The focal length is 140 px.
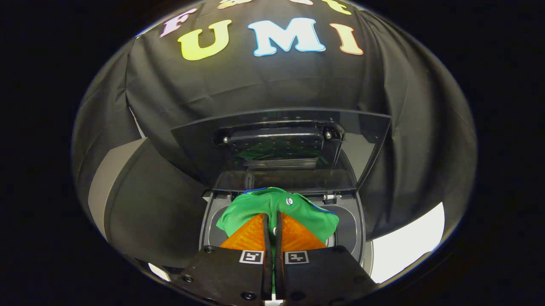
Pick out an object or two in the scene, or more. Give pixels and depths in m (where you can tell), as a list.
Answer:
- grey washing machine (351, 229): 0.228 m
- bright green garment (294, 210)

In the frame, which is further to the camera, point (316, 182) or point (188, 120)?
point (188, 120)

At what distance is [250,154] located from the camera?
231 mm

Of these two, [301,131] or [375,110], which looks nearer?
[301,131]

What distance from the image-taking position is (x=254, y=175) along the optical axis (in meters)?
0.29

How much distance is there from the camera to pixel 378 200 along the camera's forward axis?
28.76 inches

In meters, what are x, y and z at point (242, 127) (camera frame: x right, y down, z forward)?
(-0.051, -0.053, 0.199)

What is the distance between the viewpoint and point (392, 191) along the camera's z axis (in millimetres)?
632

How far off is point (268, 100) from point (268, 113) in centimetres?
56.3

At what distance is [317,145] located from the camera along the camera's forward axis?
205mm

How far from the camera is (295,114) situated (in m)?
0.18

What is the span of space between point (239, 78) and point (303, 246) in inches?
30.06

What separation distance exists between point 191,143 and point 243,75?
0.57m

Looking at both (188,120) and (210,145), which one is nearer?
(210,145)

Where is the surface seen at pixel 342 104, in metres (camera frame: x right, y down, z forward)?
(0.381, -0.360, 0.689)

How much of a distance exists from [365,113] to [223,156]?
255mm

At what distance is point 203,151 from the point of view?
0.794 feet

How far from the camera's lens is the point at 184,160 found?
34.45 inches
